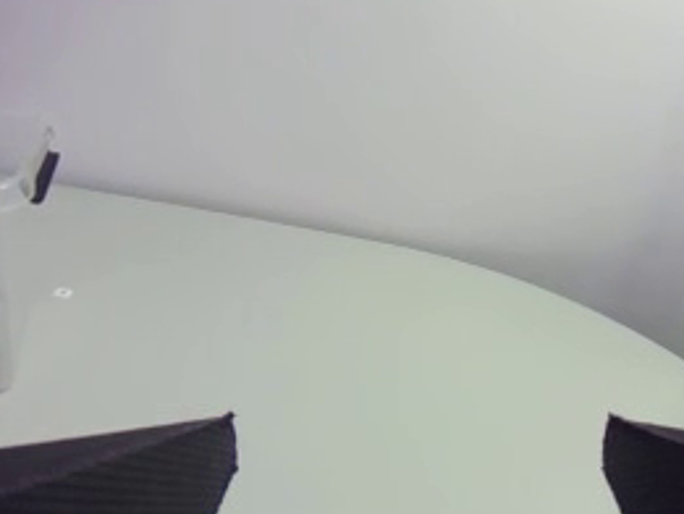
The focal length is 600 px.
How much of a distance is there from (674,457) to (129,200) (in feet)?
2.59

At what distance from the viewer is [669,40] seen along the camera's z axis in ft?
2.26

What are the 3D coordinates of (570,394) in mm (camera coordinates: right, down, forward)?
(227, 139, 558)

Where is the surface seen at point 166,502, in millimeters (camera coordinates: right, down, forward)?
(-26, 34, 77)

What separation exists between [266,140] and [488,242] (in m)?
0.34

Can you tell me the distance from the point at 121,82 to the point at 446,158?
45.0cm

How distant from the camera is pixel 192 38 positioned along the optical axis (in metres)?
0.72

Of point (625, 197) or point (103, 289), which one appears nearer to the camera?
point (103, 289)

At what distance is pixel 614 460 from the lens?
0.306 ft

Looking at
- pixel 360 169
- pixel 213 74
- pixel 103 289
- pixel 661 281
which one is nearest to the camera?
pixel 103 289

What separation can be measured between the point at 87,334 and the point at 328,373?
22.2 centimetres

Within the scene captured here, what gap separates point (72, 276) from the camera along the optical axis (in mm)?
580

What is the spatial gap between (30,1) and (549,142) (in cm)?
74.4

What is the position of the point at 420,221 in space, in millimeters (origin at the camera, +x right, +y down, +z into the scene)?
(108, -49, 820)

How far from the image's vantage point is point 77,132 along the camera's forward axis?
0.77 metres

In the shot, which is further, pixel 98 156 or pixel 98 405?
pixel 98 156

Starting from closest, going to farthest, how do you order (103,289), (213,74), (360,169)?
(103,289)
(213,74)
(360,169)

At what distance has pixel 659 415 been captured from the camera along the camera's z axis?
545 mm

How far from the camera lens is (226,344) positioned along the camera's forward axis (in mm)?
533

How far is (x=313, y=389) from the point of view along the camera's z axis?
499 millimetres

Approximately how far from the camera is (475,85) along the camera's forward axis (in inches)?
28.90

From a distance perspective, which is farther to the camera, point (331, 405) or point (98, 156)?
point (98, 156)

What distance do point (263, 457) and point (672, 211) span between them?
27.86 inches
